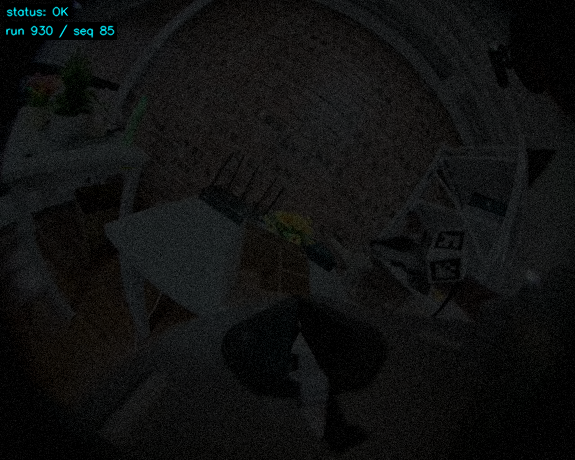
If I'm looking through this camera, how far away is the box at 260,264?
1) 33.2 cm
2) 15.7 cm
1) 33.2 cm
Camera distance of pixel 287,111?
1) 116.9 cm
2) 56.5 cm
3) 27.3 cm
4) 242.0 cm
2) 56.5 cm
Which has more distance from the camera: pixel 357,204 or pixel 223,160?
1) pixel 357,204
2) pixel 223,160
1) pixel 357,204
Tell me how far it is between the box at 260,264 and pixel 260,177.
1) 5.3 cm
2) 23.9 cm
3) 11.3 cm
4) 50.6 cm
4) 50.6 cm
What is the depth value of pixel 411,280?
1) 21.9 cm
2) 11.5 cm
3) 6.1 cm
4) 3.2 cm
1) 21.9 cm
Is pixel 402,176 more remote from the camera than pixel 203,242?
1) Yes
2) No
1) Yes
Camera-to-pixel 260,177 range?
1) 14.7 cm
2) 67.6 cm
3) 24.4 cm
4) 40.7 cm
2) 67.6 cm
